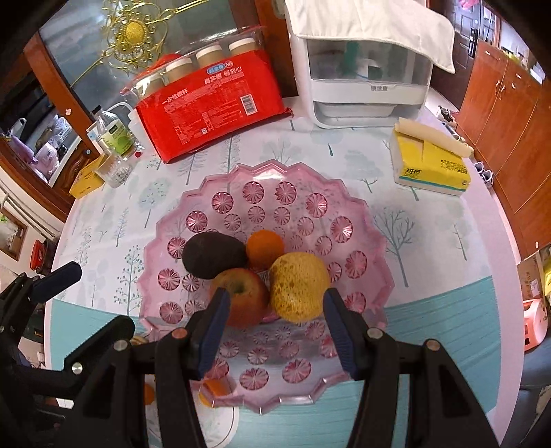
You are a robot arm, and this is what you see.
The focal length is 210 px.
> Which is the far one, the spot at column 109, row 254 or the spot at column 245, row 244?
the spot at column 109, row 254
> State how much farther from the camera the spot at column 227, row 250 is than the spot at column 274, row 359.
approximately 4.1 centimetres
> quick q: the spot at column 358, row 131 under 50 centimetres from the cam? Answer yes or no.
yes
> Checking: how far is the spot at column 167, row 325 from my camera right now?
approximately 20.1 centimetres
